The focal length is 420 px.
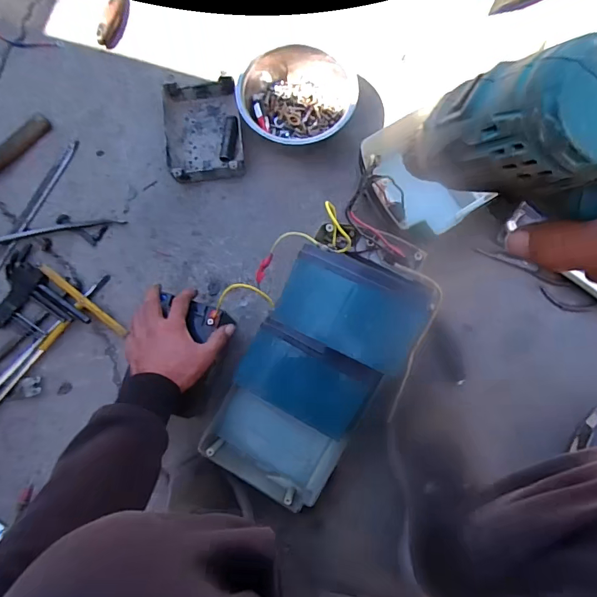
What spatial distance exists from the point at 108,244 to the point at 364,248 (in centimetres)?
41.6

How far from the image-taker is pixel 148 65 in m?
0.77

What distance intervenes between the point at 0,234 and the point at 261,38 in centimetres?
56.5

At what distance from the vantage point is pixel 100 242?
69.2cm

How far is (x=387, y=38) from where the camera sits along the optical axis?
764mm

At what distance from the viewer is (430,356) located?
580 mm

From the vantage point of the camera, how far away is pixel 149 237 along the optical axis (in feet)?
2.27

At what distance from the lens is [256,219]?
0.69 metres

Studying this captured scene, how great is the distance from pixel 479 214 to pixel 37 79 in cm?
81.3

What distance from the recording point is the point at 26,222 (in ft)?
2.29

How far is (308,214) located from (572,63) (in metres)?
0.57

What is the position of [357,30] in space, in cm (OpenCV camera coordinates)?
(10.5, -48.0, 75.8)

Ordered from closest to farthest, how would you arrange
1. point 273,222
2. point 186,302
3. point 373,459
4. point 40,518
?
point 40,518, point 186,302, point 373,459, point 273,222

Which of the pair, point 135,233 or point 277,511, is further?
point 135,233

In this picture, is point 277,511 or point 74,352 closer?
point 277,511

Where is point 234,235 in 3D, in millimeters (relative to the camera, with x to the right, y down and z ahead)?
(-105, -102, 688)

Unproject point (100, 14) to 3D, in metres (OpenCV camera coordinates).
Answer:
(-0.364, -0.521, 0.776)

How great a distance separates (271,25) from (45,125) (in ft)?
1.45

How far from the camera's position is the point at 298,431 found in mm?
607

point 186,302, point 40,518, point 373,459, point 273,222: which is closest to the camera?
point 40,518

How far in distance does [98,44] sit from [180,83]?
0.701ft

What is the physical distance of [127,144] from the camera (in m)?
0.72
